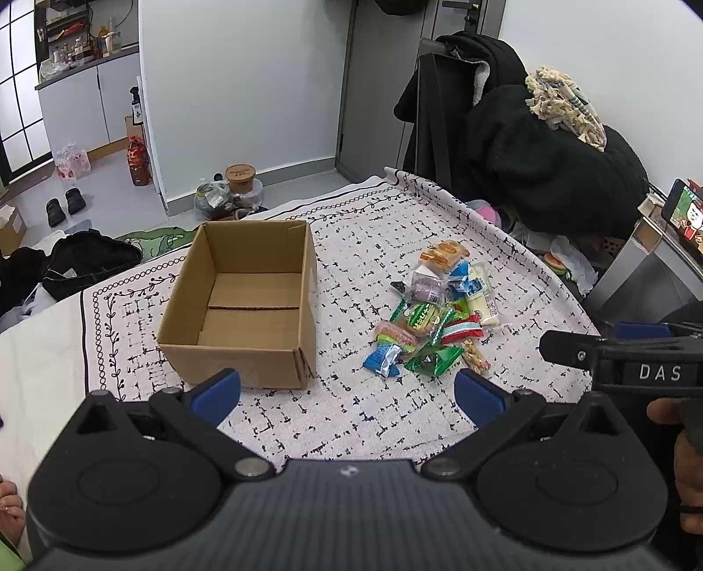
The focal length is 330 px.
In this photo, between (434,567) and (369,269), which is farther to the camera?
(369,269)

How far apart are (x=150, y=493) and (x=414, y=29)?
1406 mm

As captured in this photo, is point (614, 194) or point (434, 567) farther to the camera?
point (614, 194)

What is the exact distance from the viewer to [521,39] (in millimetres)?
650

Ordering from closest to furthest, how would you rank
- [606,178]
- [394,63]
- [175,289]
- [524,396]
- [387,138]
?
[524,396], [175,289], [606,178], [394,63], [387,138]

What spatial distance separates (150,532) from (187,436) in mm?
32

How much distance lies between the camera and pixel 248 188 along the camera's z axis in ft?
4.437

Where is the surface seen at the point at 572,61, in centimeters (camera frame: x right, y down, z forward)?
(61.5, -63.5, 56.3)

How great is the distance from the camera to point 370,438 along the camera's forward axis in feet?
1.120

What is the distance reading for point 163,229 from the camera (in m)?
1.262

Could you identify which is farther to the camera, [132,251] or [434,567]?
[132,251]

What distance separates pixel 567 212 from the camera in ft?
1.680

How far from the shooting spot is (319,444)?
1.086 feet

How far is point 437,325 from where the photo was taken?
42.1cm

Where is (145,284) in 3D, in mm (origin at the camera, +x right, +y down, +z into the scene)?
(-333, -14, 461)

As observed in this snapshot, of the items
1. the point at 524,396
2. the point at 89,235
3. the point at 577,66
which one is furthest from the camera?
the point at 89,235

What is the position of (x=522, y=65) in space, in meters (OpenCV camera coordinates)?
(0.437, -0.573, 0.586)

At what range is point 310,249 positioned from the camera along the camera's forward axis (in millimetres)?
426

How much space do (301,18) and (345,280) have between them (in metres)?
1.307

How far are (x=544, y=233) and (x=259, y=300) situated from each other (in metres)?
0.556

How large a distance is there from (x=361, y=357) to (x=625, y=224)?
0.598 meters

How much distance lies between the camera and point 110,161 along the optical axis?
1709 millimetres

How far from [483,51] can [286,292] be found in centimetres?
67.5
